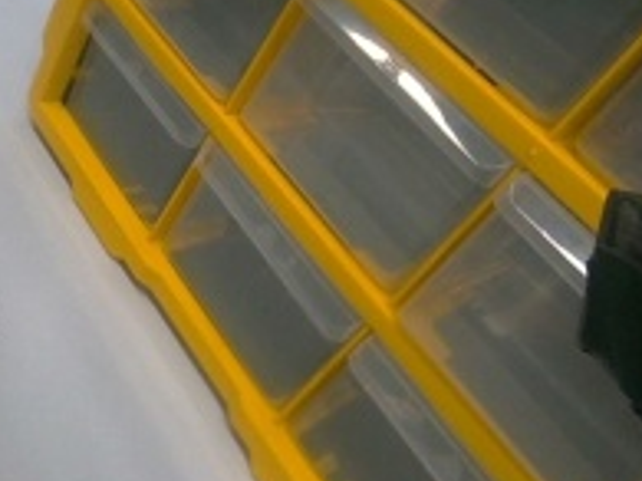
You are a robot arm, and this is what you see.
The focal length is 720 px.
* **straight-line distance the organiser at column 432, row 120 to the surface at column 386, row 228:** 5 cm
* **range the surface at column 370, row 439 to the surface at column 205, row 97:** 18 cm
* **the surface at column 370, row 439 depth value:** 33 cm
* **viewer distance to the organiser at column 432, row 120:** 27 cm
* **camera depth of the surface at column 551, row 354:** 27 cm
